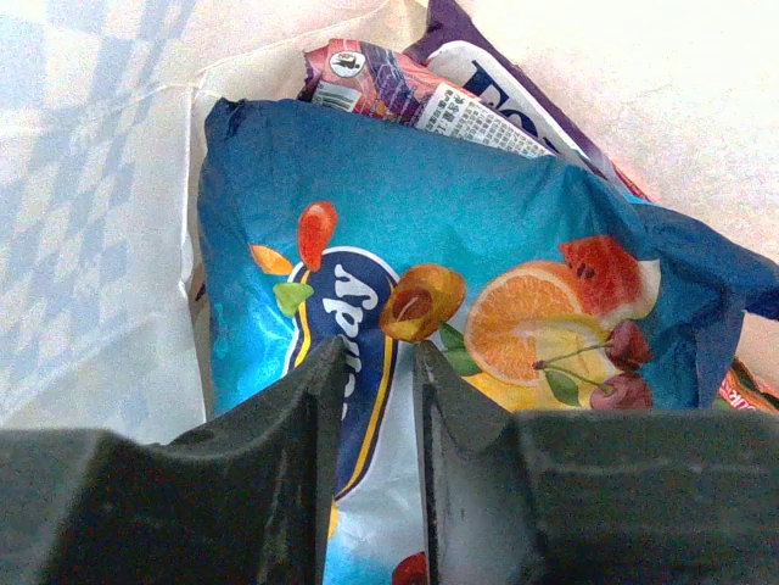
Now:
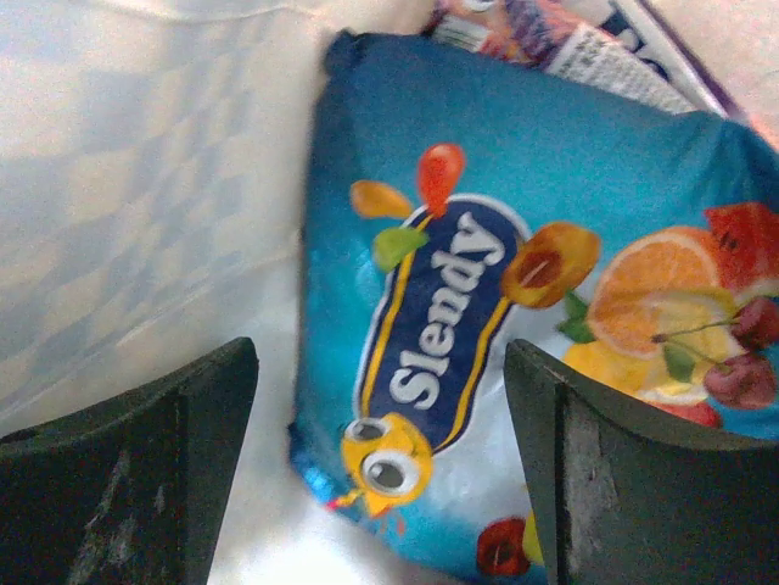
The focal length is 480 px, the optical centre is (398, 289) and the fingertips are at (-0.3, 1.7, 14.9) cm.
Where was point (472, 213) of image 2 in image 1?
[344, 264]
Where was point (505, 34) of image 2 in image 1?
[374, 96]
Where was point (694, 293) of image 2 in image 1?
[562, 320]
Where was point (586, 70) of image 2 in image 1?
[449, 123]
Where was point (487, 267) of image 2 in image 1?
[366, 312]
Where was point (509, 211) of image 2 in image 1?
[378, 258]
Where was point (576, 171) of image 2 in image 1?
[437, 217]
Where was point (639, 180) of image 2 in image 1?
[495, 223]
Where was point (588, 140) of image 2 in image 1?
[448, 188]
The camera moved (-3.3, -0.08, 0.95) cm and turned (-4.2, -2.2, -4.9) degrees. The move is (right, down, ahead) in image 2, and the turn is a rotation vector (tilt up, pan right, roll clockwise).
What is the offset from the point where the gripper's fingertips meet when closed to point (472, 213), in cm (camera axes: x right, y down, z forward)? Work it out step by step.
Match in image 1: (344, 264)
Lens distortion: small
Corrected for the turn = (344, 264) rotated by (4.2, 2.2, 4.9) degrees = (366, 225)
Parallax in x = 366 - 472 = -106 px
Pixels from centre = 366 - 398 = -32 px
Depth = (focal length * move right - pixels from centre * move ahead) / parallax = (480 * (-3.3) - (-32) * 0.95) / (-106) = (-1584 - (-30.4)) / (-106) = -1553.6 / (-106) = 14.7 cm
Right of the camera = (x - centre x) * depth / focal length = (472 - 398) * 14.7 / 480 = 2.3 cm
Down from the camera = (y - centre y) * depth / focal length = (213 - 289) * 14.7 / 480 = -2.3 cm
Offset = (right, down, depth) - fingertips = (2.3, -2.3, 14.7) - (-0.3, 1.7, 14.9) = (2.6, -4.0, -0.2) cm
If I closed now, would that point be between the fingertips? no
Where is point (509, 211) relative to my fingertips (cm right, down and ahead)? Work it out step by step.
Match in image 1: (378, 258)
Lens distortion: small
Corrected for the turn = (378, 258) rotated by (4.2, 2.2, 4.9) degrees = (401, 222)
Parallax in x = 401 - 509 = -108 px
Pixels from centre = 401 - 398 = 3 px
Depth = (focal length * move right - pixels from centre * move ahead) / parallax = (480 * (-3.3) - 3 * 0.95) / (-108) = (-1584 - 2.85) / (-108) = -1586.85 / (-108) = 14.7 cm
Right of the camera = (x - centre x) * depth / focal length = (509 - 398) * 14.7 / 480 = 3.4 cm
Down from the camera = (y - centre y) * depth / focal length = (211 - 289) * 14.7 / 480 = -2.4 cm
Offset = (right, down, depth) - fingertips = (3.4, -2.4, 14.7) - (-0.3, 1.7, 14.9) = (3.7, -4.1, -0.2) cm
If I closed now, would that point be between the fingertips? no
